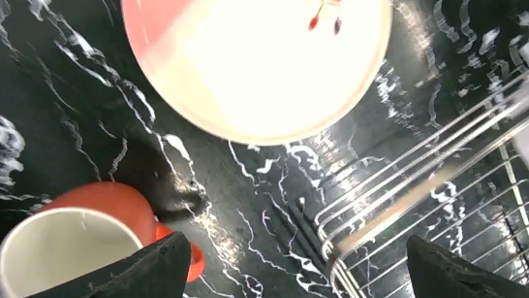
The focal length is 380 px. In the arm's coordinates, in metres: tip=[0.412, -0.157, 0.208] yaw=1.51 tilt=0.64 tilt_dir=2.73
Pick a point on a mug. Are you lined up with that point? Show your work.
Mug: at (58, 229)
Going straight down, the gripper lands at: (246, 154)
Error right in the image ≈ -0.143 m
Error up in the image ≈ -0.044 m
Image right, in the arm's axes = (cos(yaw), sin(yaw)) = (cos(1.51), sin(1.51)) = (0.061, 0.998)
Image up, in the arm's axes = (-sin(yaw), cos(yaw)) = (-0.998, 0.061)
Move = error right × image right + error up × image up = -0.143 × (0.061, 0.998) + (-0.044) × (-0.998, 0.061) = (0.035, -0.145) m
Target = tip + move = (0.412, -0.157) + (0.035, -0.145) = (0.447, -0.302) m
Length of the move = √(0.035² + (-0.145)²) = 0.149 m
Lined up (within 0.02 m)? 0.149 ≥ 0.02, so no
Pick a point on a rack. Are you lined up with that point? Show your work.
Rack: at (493, 215)
Going straight down, the gripper lands at: (246, 154)
Error right in the image ≈ 0.270 m
Error up in the image ≈ -0.075 m
Image right, in the arm's axes = (cos(yaw), sin(yaw)) = (cos(1.51), sin(1.51)) = (0.061, 0.998)
Image up, in the arm's axes = (-sin(yaw), cos(yaw)) = (-0.998, 0.061)
Move = error right × image right + error up × image up = 0.270 × (0.061, 0.998) + (-0.075) × (-0.998, 0.061) = (0.091, 0.265) m
Target = tip + move = (0.412, -0.157) + (0.091, 0.265) = (0.503, 0.108) m
Length of the move = √(0.091² + 0.265²) = 0.280 m
Lined up (within 0.02 m)? 0.280 ≥ 0.02, so no
